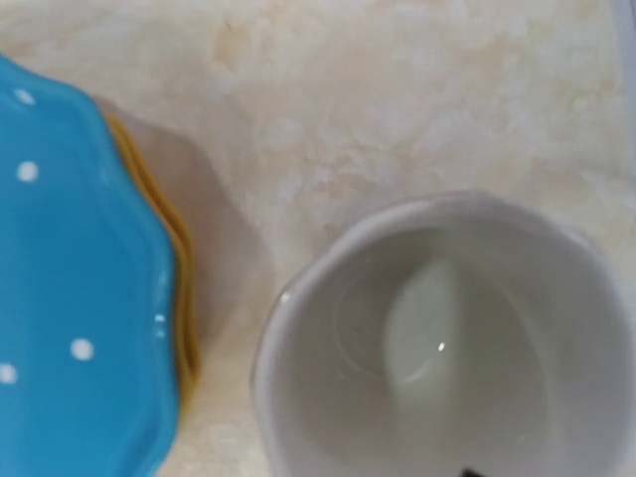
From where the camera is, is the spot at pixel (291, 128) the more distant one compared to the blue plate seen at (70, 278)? Yep.
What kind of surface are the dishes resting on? A beige, marble-patterned surface
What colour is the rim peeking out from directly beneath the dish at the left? Yellow-orange
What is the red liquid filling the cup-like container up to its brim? The container isn't filled with red liquid; it looks empty, with its pale inside and bottom visible.
